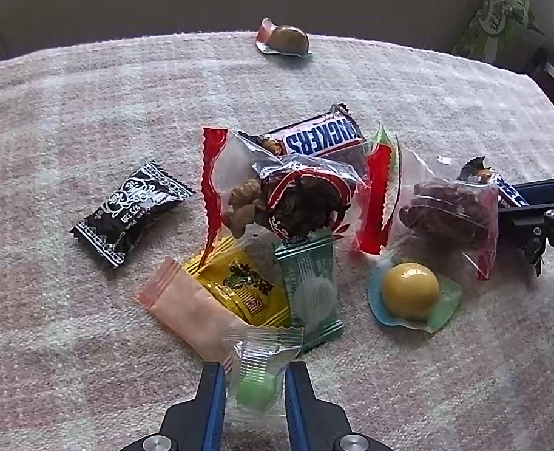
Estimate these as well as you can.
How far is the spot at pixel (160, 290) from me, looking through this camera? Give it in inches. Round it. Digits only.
5
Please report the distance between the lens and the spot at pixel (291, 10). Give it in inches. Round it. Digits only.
25
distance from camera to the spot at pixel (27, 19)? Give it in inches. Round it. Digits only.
17
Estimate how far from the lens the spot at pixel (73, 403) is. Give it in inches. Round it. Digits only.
4
